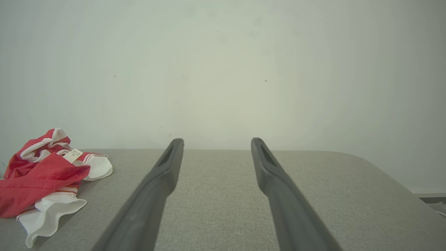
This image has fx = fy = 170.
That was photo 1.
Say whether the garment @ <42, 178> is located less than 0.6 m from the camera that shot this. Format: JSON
{"value": true}

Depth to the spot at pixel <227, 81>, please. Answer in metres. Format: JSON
{"value_m": 0.60}

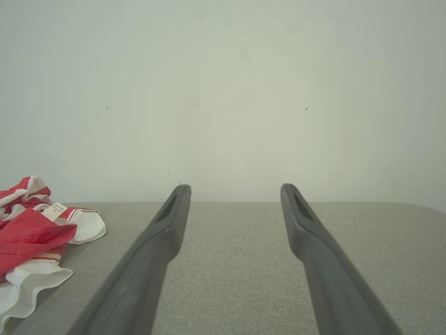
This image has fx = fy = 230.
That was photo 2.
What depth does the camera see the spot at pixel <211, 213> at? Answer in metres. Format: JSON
{"value_m": 0.48}

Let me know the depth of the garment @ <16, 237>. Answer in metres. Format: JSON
{"value_m": 0.35}

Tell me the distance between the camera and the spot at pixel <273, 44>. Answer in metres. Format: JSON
{"value_m": 0.57}

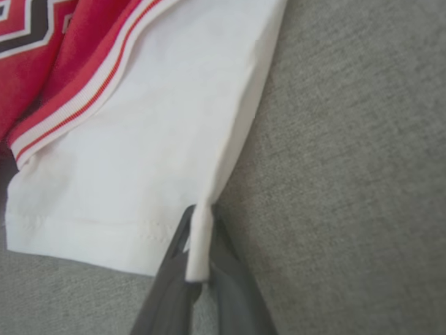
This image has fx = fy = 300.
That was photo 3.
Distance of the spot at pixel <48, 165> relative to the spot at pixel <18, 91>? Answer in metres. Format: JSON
{"value_m": 0.04}

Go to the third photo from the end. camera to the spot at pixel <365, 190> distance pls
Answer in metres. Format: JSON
{"value_m": 0.33}

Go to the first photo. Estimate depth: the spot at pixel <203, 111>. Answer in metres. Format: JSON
{"value_m": 0.64}

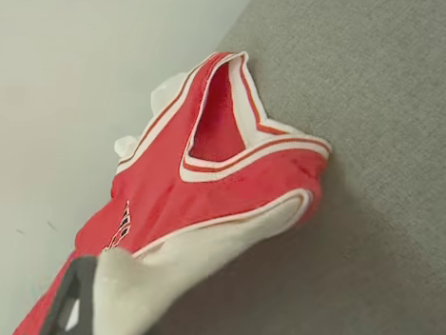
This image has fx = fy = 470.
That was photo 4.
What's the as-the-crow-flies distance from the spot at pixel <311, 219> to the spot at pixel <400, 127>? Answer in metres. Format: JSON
{"value_m": 0.05}

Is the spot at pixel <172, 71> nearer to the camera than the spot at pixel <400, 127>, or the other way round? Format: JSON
{"value": "spot at pixel <400, 127>"}

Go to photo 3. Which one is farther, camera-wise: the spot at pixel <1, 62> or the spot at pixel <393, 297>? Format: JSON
{"value": "spot at pixel <1, 62>"}

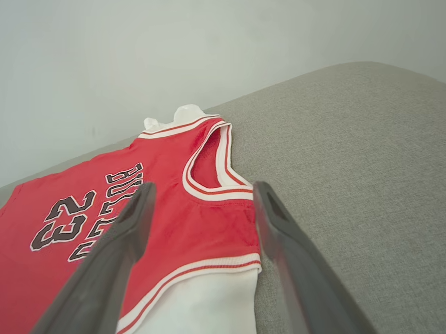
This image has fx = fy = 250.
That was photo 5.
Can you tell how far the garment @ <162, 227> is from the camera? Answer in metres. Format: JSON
{"value_m": 0.24}

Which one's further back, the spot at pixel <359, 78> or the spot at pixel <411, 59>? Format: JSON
{"value": "spot at pixel <411, 59>"}

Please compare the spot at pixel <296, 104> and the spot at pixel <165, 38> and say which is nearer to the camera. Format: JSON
{"value": "spot at pixel <296, 104>"}

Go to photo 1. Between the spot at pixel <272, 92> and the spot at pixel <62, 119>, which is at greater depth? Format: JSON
{"value": "spot at pixel <62, 119>"}

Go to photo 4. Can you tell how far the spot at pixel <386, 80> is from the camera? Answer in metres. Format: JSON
{"value_m": 0.25}

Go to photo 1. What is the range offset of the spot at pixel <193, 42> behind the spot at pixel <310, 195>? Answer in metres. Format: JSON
{"value_m": 0.25}

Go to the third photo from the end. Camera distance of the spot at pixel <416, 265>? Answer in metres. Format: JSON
{"value_m": 0.06}

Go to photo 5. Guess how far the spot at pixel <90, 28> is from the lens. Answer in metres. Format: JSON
{"value_m": 0.53}

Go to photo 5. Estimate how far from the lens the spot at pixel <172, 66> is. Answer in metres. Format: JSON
{"value_m": 0.58}

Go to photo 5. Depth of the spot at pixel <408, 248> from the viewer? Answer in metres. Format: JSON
{"value_m": 0.17}

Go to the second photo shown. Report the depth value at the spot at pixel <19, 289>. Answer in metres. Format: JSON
{"value_m": 0.28}

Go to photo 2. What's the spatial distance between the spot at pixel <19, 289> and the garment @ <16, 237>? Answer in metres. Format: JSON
{"value_m": 0.10}

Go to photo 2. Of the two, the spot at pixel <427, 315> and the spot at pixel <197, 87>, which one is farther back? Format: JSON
{"value": "spot at pixel <197, 87>"}

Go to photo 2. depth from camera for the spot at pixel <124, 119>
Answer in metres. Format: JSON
{"value_m": 0.69}

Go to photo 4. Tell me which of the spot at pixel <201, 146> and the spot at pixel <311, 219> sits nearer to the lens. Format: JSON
{"value": "spot at pixel <311, 219>"}

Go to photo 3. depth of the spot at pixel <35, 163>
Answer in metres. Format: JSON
{"value_m": 0.14}

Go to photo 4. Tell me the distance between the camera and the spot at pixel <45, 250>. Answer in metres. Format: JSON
{"value_m": 0.67}

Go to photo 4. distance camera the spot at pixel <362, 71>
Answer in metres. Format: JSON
{"value_m": 0.27}

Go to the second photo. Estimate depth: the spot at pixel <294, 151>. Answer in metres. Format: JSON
{"value_m": 0.61}

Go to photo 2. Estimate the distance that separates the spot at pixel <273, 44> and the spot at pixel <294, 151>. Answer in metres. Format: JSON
{"value_m": 0.27}

